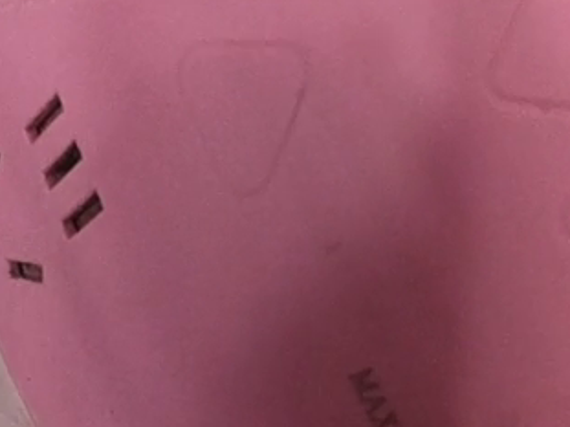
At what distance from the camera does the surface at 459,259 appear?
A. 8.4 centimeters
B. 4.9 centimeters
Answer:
B
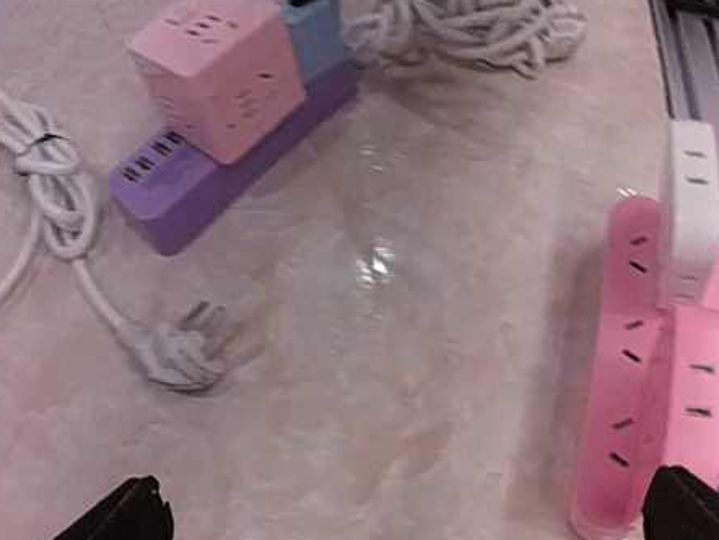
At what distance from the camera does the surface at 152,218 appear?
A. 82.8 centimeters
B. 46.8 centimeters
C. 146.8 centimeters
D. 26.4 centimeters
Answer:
D
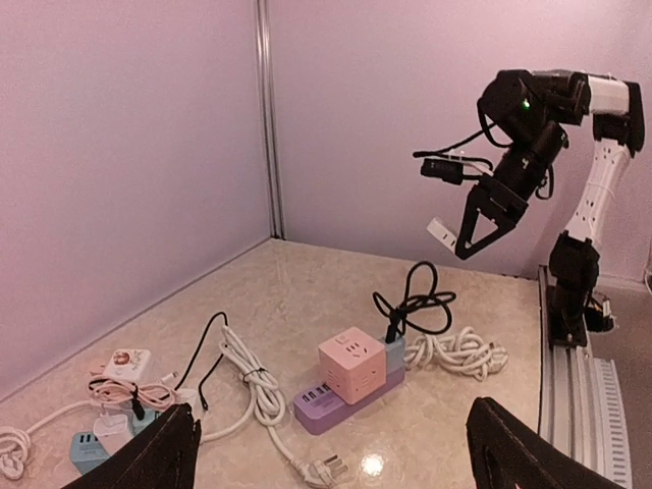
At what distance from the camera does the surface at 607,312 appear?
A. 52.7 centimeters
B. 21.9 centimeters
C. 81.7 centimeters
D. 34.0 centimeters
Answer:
A
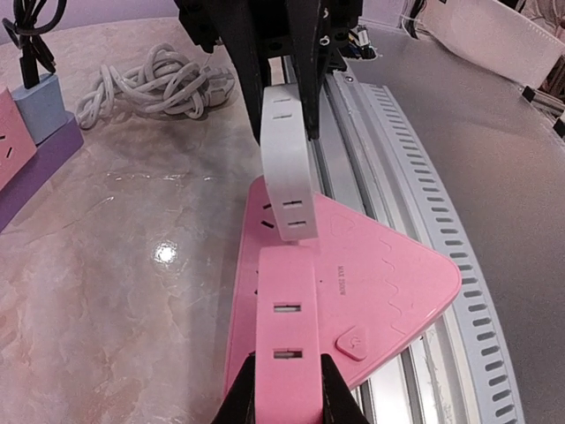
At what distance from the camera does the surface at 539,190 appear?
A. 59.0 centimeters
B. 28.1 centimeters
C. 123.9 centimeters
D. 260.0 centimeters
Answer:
B
